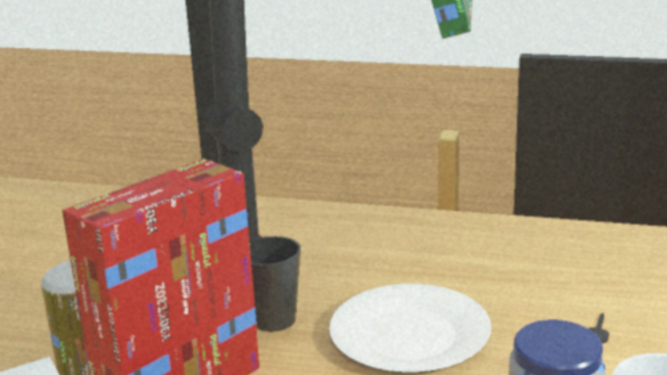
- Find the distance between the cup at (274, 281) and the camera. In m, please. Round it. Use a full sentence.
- Looking through the camera, the cup at (274, 281) is about 0.95 m away.
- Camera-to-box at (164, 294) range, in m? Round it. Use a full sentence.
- From the lens, the box at (164, 294) is about 0.80 m away.
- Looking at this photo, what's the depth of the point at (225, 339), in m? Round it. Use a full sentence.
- The distance from the camera to the point at (225, 339) is 0.88 m.
